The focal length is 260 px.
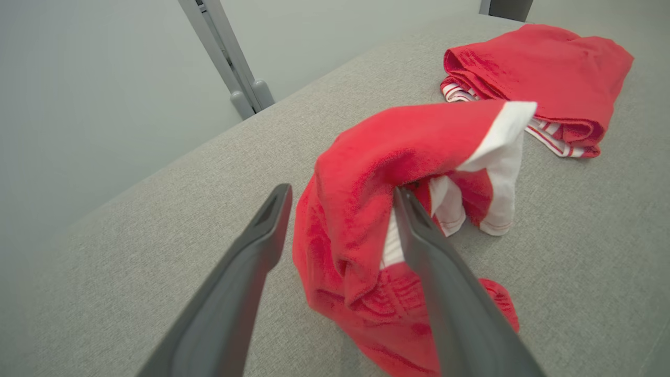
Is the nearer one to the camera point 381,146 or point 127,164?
point 381,146

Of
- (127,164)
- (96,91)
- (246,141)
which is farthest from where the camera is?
(127,164)

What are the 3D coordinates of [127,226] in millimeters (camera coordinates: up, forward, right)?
(-55, 290, -239)

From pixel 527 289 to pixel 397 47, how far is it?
0.42 meters

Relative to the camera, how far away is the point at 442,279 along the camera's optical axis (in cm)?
6.5

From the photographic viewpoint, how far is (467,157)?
89mm

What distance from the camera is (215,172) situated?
319 mm

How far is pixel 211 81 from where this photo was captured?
0.65 metres

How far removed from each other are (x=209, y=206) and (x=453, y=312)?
0.28 meters

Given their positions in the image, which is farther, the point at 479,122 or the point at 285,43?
the point at 285,43

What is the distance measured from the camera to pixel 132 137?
0.61 m

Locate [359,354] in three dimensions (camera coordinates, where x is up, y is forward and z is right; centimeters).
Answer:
(-12.6, 18.1, 1.8)

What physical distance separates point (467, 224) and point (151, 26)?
679 millimetres

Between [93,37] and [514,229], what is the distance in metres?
0.74

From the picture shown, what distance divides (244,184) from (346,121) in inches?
5.83

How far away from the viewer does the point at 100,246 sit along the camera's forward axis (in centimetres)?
27.8

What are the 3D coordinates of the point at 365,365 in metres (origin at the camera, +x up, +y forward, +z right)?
(-0.131, 0.177, 0.022)

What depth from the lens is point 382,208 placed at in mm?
95

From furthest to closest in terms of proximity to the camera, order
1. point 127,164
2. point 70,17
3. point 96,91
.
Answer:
point 127,164
point 96,91
point 70,17

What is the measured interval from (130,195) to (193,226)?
14.2cm

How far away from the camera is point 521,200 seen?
0.23 metres

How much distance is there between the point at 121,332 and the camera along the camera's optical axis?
213 mm

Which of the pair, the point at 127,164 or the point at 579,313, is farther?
the point at 127,164
